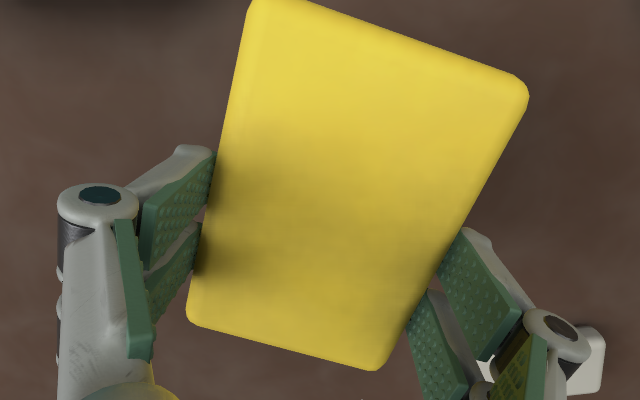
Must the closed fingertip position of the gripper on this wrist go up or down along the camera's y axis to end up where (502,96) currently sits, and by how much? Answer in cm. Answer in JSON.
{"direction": "up", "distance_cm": 5.2}

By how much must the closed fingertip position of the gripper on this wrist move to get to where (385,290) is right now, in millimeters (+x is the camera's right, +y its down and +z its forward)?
(25, 12, 3)

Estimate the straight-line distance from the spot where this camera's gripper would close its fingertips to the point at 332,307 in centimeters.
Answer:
2.2

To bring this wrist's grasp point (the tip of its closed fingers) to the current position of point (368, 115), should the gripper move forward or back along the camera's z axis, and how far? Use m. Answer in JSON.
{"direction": "back", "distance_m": 0.024}

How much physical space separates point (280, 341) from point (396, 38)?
0.120 metres

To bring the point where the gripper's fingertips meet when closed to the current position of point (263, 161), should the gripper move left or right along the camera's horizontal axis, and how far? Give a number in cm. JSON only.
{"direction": "left", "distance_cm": 1.8}

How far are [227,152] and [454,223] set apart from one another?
0.262 ft

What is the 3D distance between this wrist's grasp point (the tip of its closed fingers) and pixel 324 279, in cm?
0.8

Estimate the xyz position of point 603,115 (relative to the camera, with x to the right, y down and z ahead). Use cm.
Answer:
(14.5, -4.3, 18.7)

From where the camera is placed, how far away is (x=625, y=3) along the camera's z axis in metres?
0.166

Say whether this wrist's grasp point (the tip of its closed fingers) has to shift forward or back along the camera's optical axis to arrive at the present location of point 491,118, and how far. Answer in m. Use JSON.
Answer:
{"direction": "back", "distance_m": 0.025}

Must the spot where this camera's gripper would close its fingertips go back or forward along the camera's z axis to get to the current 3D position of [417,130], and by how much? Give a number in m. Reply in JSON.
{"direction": "back", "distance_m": 0.023}

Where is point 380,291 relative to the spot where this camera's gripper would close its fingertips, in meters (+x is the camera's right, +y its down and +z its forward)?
(0.023, 0.013, 0.003)

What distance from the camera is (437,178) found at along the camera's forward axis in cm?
11.8

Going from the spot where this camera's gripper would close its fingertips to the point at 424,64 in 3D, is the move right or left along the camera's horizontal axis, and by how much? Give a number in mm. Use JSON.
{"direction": "right", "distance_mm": 30}

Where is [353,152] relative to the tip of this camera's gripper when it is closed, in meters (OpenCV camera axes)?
(0.011, -0.037, -0.019)

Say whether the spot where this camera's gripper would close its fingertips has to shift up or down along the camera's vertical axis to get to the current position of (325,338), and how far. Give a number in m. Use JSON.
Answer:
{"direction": "down", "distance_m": 0.035}

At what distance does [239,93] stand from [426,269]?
0.088 meters

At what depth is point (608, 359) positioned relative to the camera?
25.5 centimetres

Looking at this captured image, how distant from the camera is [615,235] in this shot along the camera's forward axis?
8.47 inches
